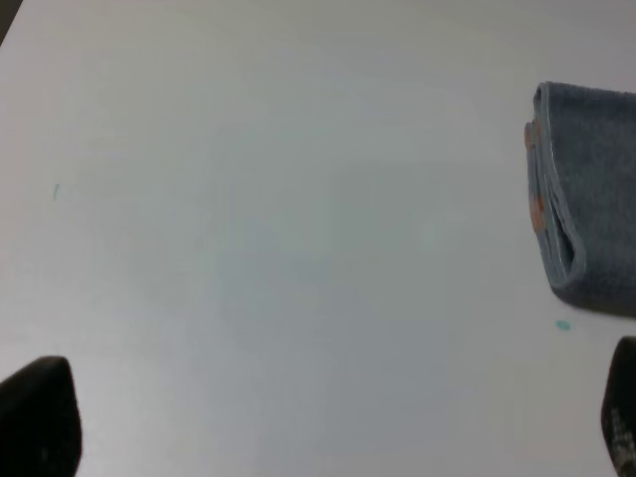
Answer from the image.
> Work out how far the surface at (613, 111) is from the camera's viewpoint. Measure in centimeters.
Estimated at 44.8 cm.
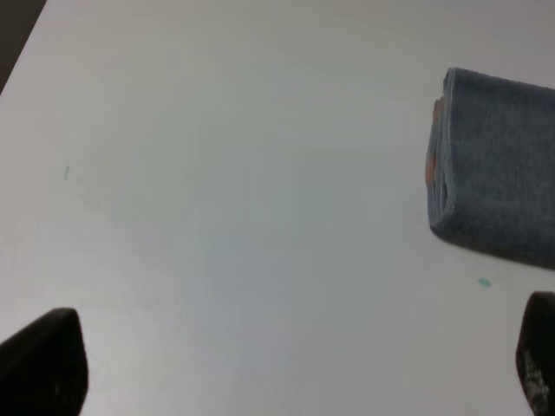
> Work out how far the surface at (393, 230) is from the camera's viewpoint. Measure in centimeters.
Estimated at 44.7 cm.
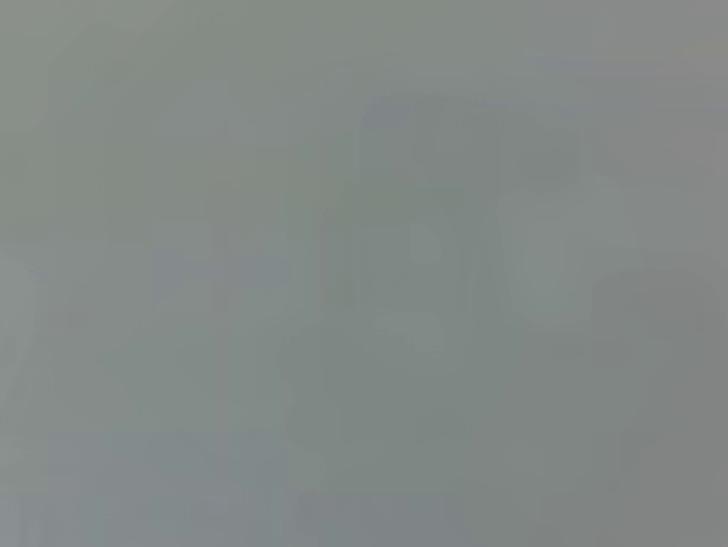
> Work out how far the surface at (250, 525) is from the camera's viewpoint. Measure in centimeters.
Estimated at 40.6 cm.
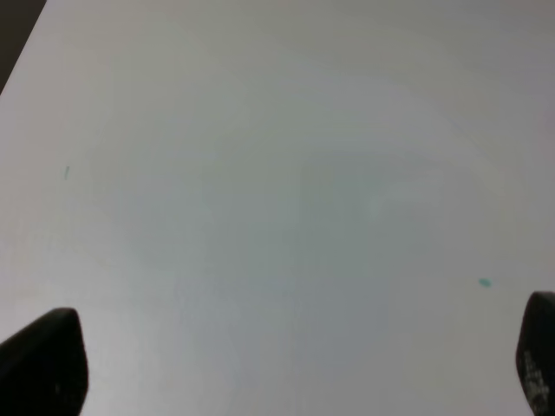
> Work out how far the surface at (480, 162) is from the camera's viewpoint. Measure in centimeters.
Estimated at 49.0 cm.
